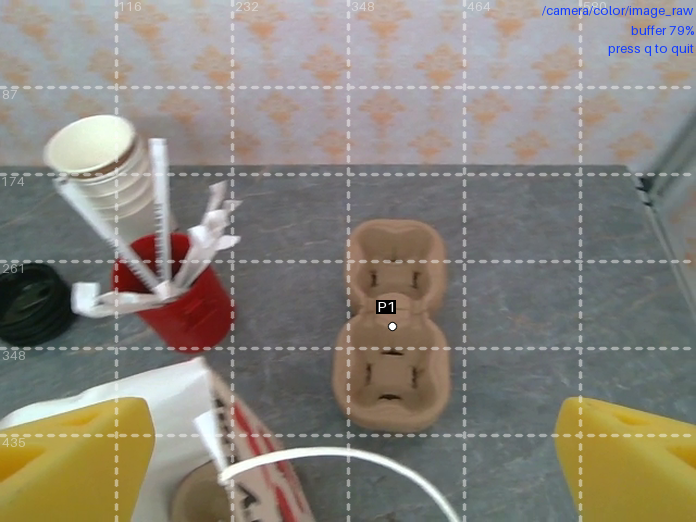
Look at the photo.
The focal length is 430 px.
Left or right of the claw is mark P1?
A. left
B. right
B.
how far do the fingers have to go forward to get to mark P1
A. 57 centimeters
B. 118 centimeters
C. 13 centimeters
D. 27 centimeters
D.
